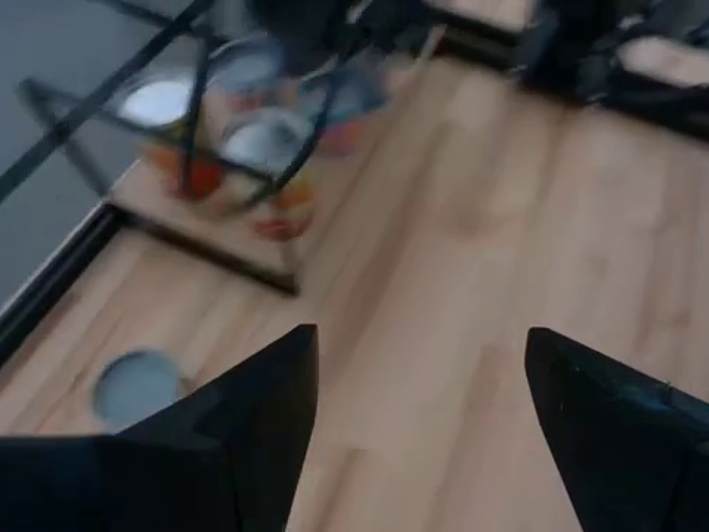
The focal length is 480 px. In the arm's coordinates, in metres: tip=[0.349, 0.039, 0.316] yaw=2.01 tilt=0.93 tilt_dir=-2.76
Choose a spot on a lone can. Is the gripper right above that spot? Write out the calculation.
Lone can: at (135, 387)
Going straight down, the gripper lands at: (369, 516)
Gap right in the picture ≈ -0.184 m
Gap up in the picture ≈ 0.079 m
Picture right, in the arm's axes = (cos(yaw), sin(yaw)) = (cos(2.01), sin(2.01)) = (-0.425, 0.905)
Picture up, in the arm's axes = (-sin(yaw), cos(yaw)) = (-0.905, -0.425)
Move = gap right × picture right + gap up × picture up = -0.184 × (-0.425, 0.905) + 0.079 × (-0.905, -0.425) = (0.007, -0.200) m
Goal = tip + move = (0.349, 0.039) + (0.007, -0.200) = (0.356, -0.161) m
Distance to move = √(0.007² + (-0.200)²) = 0.200 m
Lined up (within 0.02 m)? 0.200 ≥ 0.02, so no
